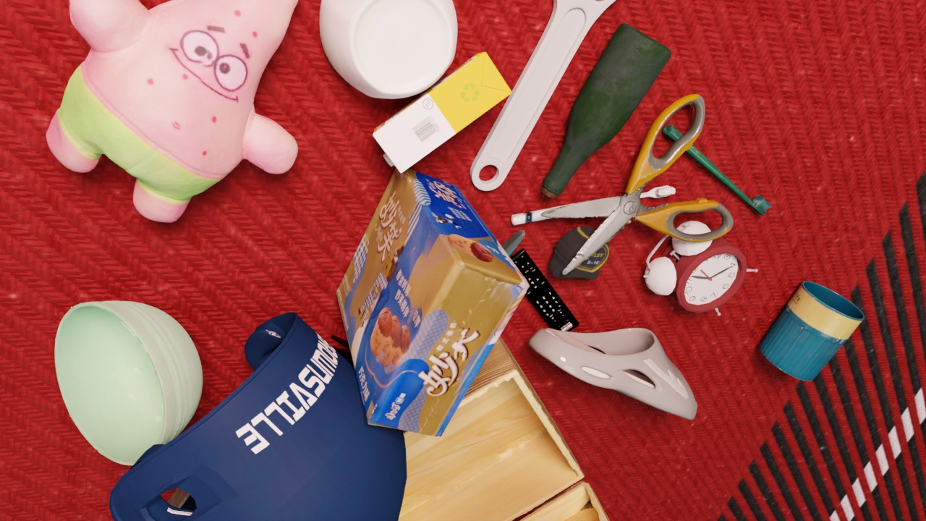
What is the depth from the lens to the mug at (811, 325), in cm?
87.7
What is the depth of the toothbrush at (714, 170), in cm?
73.2
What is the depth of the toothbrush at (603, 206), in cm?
70.9
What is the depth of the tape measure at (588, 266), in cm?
72.6
